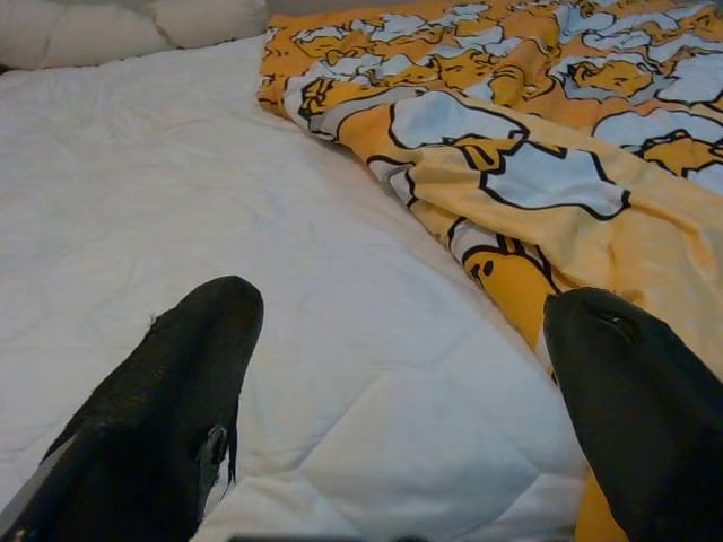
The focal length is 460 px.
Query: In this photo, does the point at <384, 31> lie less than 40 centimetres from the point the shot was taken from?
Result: no
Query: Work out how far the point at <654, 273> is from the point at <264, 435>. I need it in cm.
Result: roughly 28.0 centimetres
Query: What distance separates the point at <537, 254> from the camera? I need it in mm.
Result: roughly 339 millimetres
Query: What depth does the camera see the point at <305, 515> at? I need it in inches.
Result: roughly 11.2 inches
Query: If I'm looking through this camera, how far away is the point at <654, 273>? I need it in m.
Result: roughly 0.304 metres
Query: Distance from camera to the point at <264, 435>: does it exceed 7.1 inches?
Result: yes
